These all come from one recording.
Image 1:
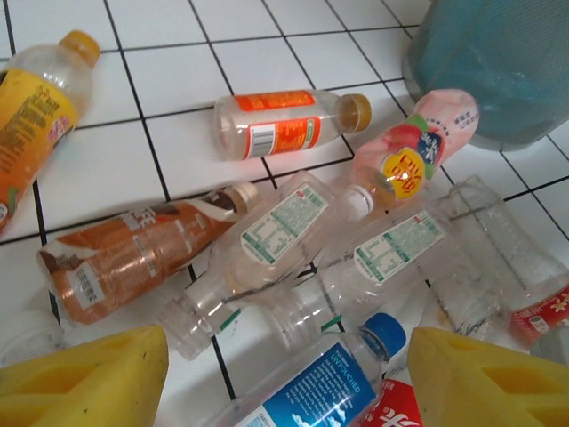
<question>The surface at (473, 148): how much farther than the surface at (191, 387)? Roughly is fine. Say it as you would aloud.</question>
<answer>One hundred eighty-three millimetres</answer>
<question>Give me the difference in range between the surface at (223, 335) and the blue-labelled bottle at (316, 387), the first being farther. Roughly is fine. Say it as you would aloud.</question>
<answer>Fifty-six millimetres</answer>
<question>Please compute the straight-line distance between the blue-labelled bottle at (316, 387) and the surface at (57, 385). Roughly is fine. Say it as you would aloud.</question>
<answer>One hundred seventy-two millimetres</answer>
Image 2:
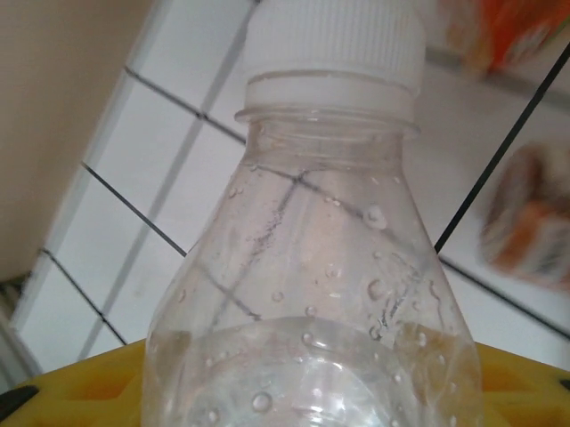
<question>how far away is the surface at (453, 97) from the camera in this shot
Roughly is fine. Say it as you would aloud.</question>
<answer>One hundred ninety-nine millimetres</answer>
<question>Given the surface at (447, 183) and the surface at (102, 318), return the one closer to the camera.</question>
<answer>The surface at (447, 183)</answer>
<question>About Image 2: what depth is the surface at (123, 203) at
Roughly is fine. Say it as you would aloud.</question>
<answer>Three hundred fifteen millimetres</answer>
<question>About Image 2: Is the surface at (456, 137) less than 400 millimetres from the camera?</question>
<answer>Yes</answer>
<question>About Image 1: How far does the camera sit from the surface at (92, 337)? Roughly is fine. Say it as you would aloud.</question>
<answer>Two hundred forty-nine millimetres</answer>
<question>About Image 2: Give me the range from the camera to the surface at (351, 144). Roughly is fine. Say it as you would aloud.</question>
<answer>Sixty-nine millimetres</answer>
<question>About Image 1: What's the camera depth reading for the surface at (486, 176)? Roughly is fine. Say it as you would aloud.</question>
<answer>Four hundred thirteen millimetres</answer>
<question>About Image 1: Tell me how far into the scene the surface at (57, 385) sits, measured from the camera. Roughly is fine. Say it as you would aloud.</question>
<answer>Seventy-two millimetres</answer>
